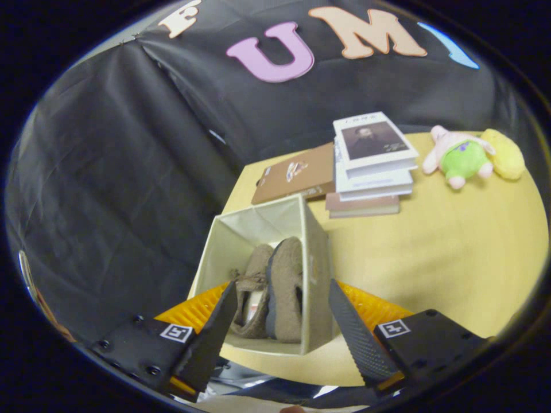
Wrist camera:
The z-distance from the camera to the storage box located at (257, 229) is 40.6 centimeters.
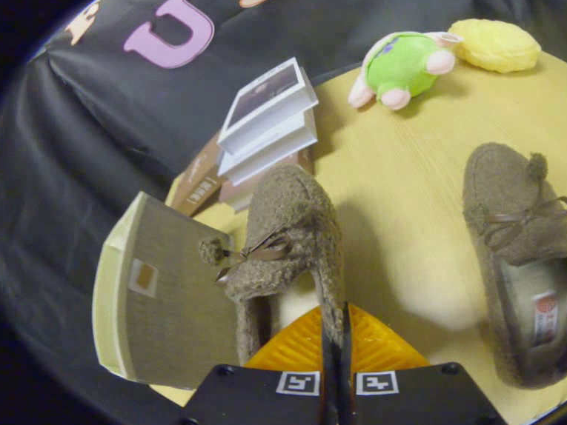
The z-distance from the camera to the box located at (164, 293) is 23.0 centimeters.
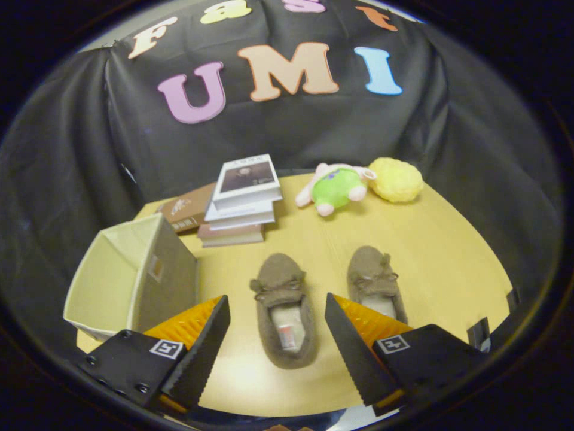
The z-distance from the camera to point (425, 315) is 23.6 centimeters.
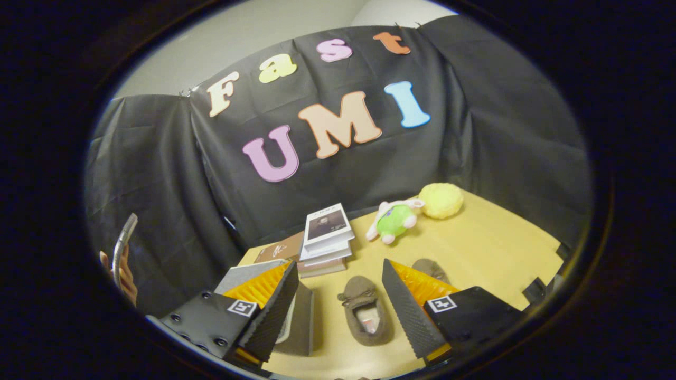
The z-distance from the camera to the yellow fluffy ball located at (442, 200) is 54.2 centimeters.
